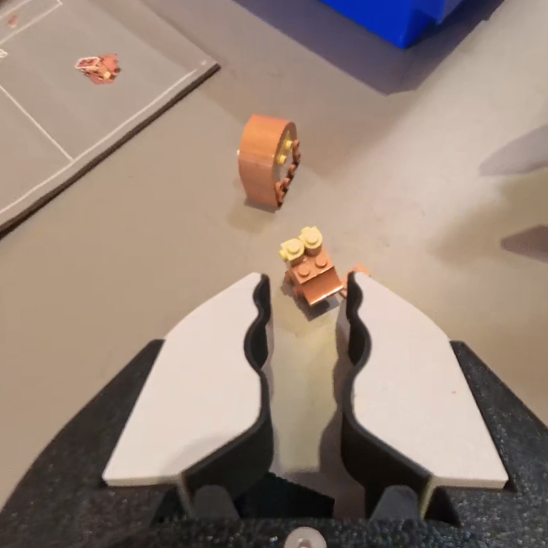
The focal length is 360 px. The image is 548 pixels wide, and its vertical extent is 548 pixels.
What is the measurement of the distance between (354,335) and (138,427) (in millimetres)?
60

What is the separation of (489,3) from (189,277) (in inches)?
9.19

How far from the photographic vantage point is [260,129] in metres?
0.16

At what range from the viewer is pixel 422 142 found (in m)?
0.18

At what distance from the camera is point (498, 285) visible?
0.504 ft

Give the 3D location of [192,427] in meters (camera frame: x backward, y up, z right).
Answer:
(-0.070, -0.031, -0.016)

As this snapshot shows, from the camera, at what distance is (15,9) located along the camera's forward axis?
248 millimetres

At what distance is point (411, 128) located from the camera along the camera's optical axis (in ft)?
0.62

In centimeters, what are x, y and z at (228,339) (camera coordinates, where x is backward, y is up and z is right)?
(-9.3, -1.8, -1.1)

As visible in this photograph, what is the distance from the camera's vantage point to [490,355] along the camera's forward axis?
5.63 inches

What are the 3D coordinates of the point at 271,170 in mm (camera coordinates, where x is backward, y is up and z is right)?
(-160, 43, 0)

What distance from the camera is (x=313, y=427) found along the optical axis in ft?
0.47

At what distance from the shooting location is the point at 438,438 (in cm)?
6.3

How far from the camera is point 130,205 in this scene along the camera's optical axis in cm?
19.2
